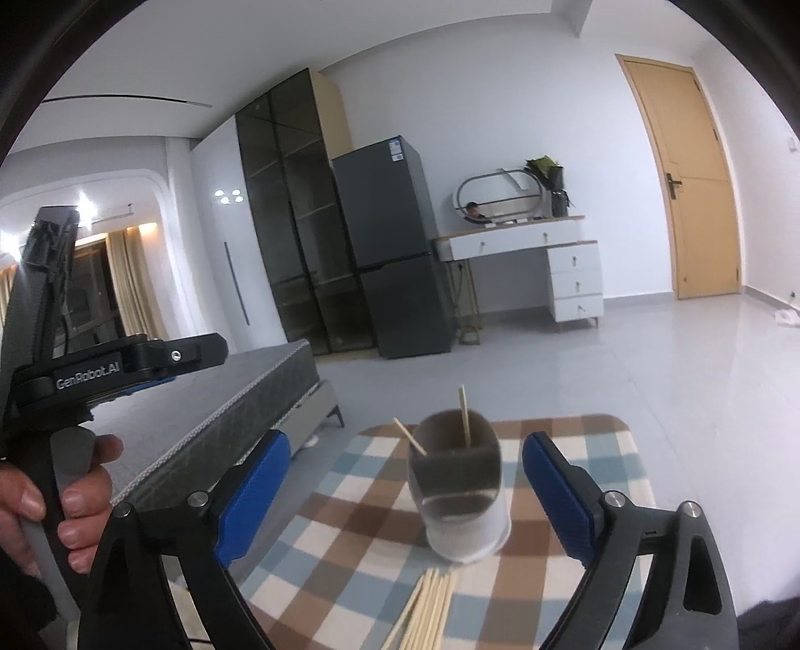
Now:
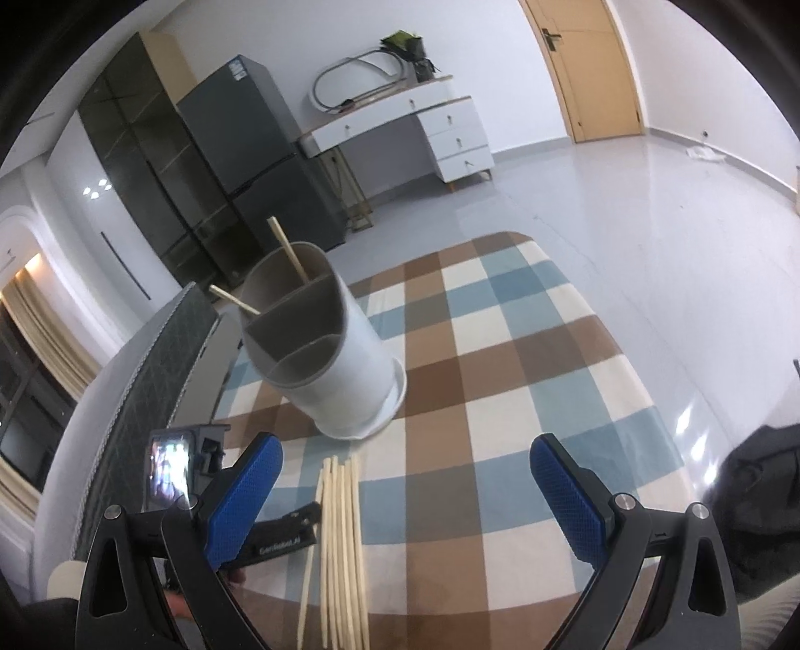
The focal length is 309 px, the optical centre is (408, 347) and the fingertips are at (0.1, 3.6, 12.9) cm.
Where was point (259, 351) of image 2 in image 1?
[413, 481]
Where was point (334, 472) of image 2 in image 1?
[434, 581]
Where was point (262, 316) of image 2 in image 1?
[429, 459]
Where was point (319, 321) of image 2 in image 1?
[472, 479]
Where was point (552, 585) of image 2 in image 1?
out of view
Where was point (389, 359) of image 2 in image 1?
[505, 514]
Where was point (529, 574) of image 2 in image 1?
out of view
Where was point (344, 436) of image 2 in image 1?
[451, 557]
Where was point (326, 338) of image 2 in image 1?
[476, 495]
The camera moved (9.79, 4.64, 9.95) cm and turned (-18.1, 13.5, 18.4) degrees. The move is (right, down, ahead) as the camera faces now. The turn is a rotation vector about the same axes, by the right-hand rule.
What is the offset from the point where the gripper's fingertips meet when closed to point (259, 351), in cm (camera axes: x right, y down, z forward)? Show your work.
Same point in image 1: (413, 481)
Lens distortion: too large to triangulate
Estimated depth ≈ 26.9 cm
Right of the camera ≈ -14.1 cm
Down from the camera ≈ 0.4 cm
Offset = (right, down, depth) − fingertips = (-14.1, 0.4, 26.9) − (0.1, 3.6, 12.9) = (-14.2, -3.2, 14.0) cm
Would the fingertips close on that exact spot? no
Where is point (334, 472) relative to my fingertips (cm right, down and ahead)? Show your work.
Same point in image 1: (434, 581)
Lens distortion: too large to triangulate
Estimated depth ≈ 28.4 cm
Right of the camera ≈ -7.3 cm
Down from the camera ≈ 12.5 cm
Offset = (right, down, depth) − fingertips = (-7.3, 12.5, 28.4) − (0.1, 3.6, 12.9) = (-7.4, 8.9, 15.5) cm
Would the fingertips close on that exact spot? no
